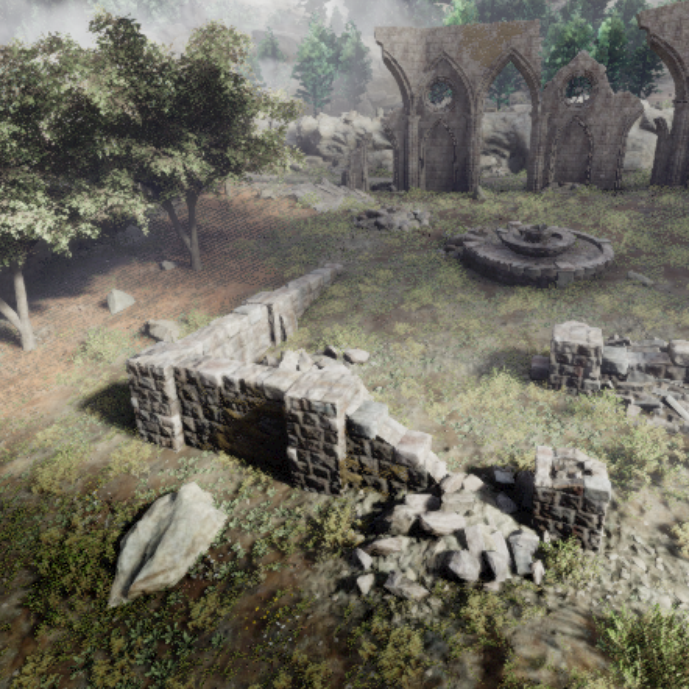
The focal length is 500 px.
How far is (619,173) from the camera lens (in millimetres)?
28434

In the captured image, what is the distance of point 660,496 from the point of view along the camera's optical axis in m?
10.6

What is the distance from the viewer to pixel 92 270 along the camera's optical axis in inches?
925

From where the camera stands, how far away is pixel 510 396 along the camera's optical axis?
45.0ft

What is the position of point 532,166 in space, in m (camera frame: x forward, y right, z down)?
(29.66, 11.76, -11.20)

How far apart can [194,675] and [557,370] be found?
10701 millimetres

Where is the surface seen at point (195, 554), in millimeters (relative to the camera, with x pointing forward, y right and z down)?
(10914, -3037, 4275)

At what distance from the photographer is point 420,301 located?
60.8 feet

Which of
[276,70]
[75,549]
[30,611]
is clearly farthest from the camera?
[276,70]

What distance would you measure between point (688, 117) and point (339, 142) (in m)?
30.1

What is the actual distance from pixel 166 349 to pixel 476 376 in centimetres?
881

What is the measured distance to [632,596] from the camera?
838 cm

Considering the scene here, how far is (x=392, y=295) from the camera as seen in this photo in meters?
19.7

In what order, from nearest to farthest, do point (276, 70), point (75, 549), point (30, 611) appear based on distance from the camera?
point (30, 611) → point (75, 549) → point (276, 70)

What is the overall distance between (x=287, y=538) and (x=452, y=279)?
12.6 meters

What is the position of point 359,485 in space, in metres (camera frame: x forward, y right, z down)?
(11.78, 0.38, 3.19)

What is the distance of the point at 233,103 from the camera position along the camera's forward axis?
61.9 ft

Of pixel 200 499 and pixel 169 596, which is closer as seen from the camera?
pixel 169 596

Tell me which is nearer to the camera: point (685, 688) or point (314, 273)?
point (685, 688)

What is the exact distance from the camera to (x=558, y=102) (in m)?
28.0

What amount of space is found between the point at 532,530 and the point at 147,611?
24.7ft

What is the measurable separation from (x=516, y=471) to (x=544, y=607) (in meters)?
3.25

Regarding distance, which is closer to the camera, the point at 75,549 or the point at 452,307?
the point at 75,549
